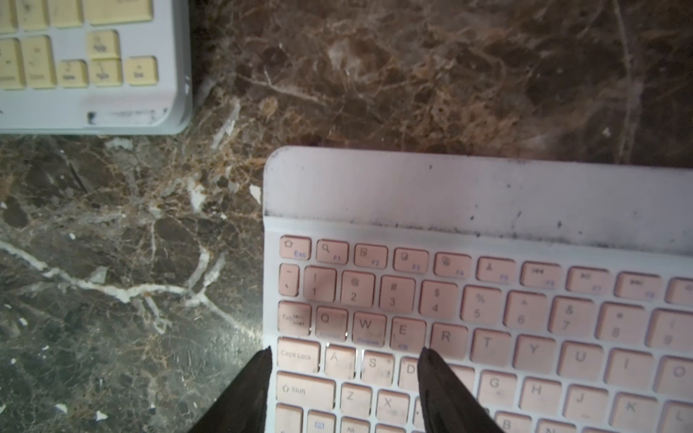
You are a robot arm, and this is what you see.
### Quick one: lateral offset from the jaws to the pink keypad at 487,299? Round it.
Right: 6 cm.

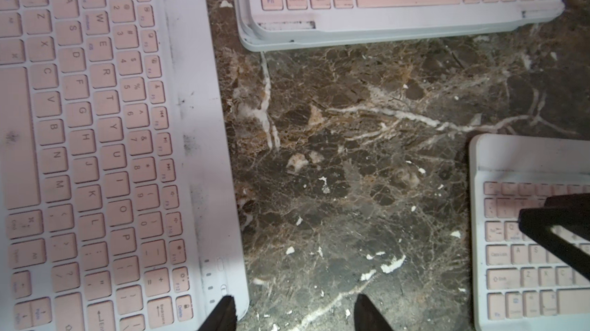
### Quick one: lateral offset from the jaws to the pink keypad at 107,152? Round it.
Left: 12 cm.

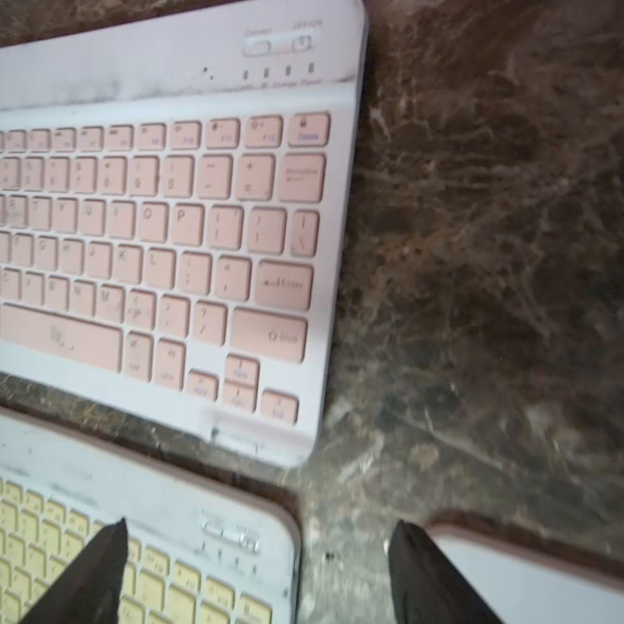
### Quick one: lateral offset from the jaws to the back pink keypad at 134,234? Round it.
Left: 5 cm.

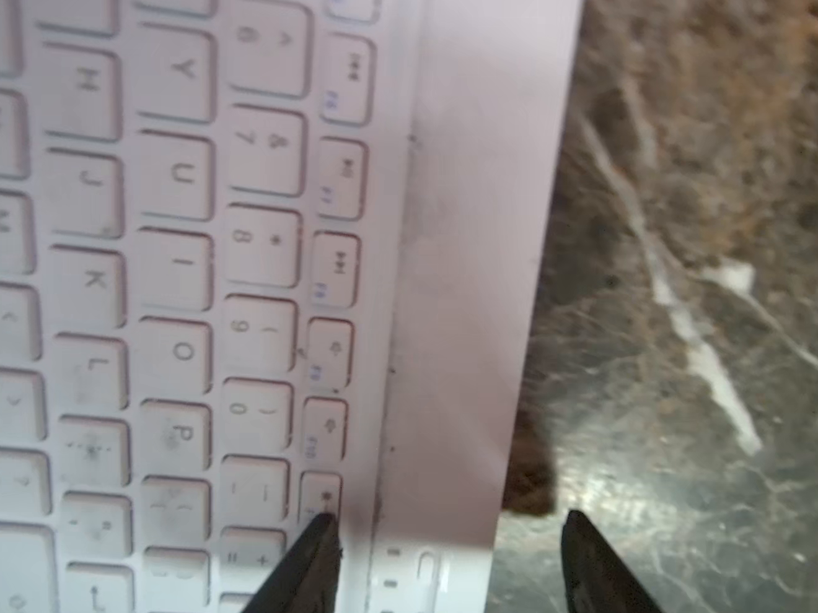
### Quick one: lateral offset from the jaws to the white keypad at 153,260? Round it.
Left: 6 cm.

